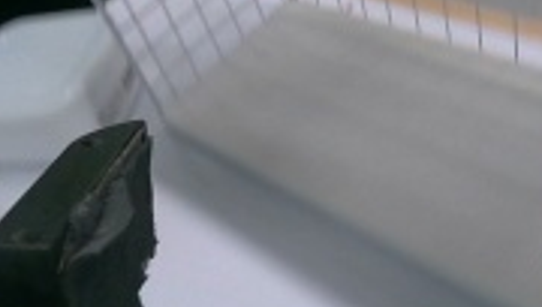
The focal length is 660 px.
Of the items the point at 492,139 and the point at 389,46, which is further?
the point at 389,46

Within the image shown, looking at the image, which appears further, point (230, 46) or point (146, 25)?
point (146, 25)

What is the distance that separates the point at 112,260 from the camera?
8.1 centimetres

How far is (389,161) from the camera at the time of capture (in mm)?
389

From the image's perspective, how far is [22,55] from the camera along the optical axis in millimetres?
502

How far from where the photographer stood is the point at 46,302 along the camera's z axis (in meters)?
0.07

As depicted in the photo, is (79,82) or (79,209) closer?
(79,209)

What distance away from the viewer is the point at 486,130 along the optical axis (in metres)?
0.38

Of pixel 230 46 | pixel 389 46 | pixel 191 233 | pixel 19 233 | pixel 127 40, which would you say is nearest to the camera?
pixel 19 233

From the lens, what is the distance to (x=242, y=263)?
39.2cm

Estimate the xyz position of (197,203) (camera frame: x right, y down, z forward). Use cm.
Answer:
(-4.8, 3.2, 43.4)

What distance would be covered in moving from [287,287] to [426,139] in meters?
0.12

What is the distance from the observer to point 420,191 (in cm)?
36.8

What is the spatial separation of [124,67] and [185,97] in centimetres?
5.7

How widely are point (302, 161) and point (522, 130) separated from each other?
0.13 meters

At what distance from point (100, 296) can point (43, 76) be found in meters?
0.43

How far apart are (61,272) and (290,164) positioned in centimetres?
34.5

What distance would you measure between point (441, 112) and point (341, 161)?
6.9 cm

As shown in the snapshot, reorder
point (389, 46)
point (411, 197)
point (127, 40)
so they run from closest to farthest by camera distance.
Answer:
point (411, 197), point (389, 46), point (127, 40)

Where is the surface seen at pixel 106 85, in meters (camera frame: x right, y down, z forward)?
(-0.121, -0.050, 0.486)

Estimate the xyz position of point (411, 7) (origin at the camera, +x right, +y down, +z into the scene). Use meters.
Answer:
(0.104, -0.108, 0.478)

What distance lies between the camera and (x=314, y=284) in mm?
367

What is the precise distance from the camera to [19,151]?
499mm
